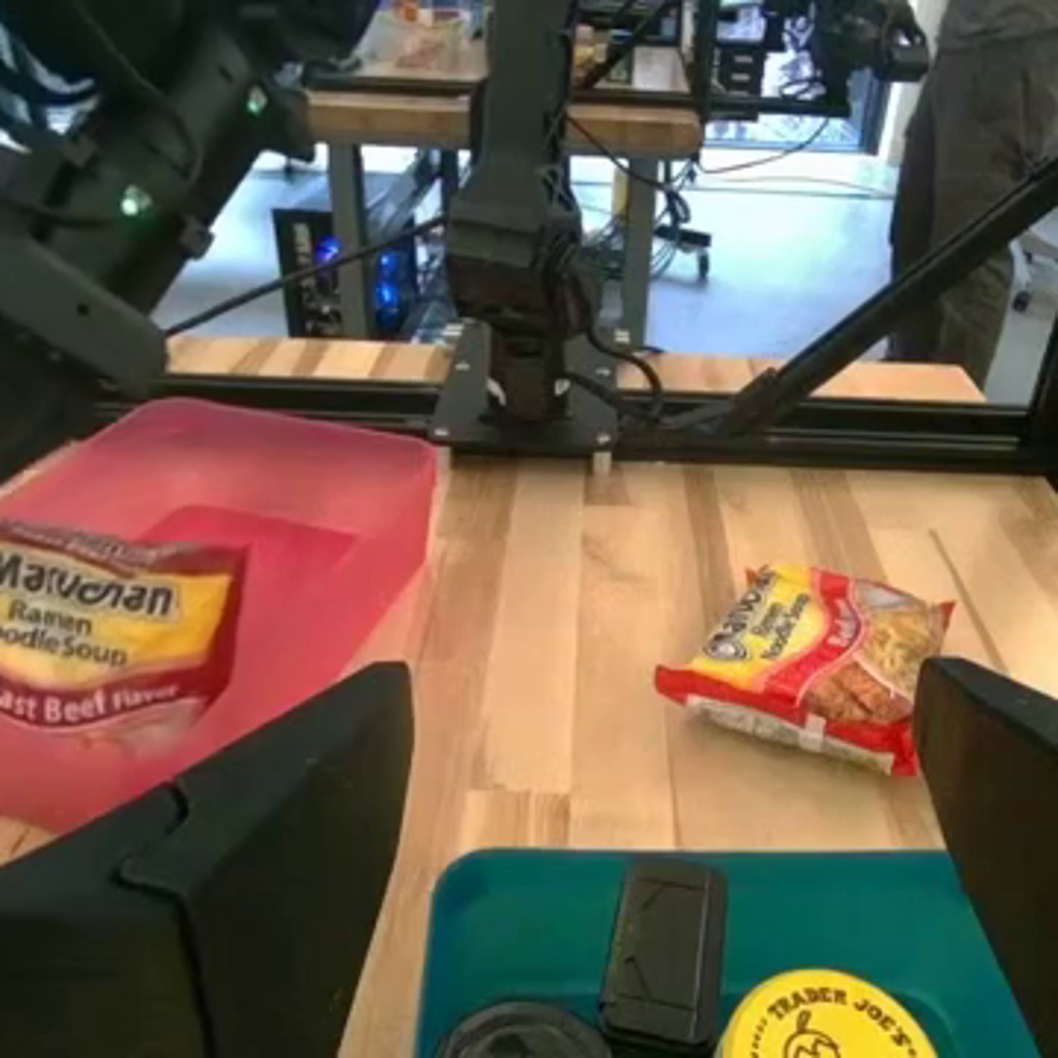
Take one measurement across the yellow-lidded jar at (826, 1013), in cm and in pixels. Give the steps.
Actual span ≈ 4.0 cm
Edges: (736, 1013), (909, 1013)
Span in the image = 909 − 736 = 173 px
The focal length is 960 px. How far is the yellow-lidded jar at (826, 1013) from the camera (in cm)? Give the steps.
Distance from the camera = focal length × actual span ÷ span in the image = 960 × 4.0 ÷ 173 = 22.2 cm
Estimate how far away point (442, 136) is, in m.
1.723
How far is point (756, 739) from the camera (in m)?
0.442
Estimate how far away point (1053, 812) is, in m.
0.081
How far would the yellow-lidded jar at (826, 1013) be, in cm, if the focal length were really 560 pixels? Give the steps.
Distance from the camera = focal length × actual span ÷ span in the image = 560 × 4.0 ÷ 173 = 12.9 cm
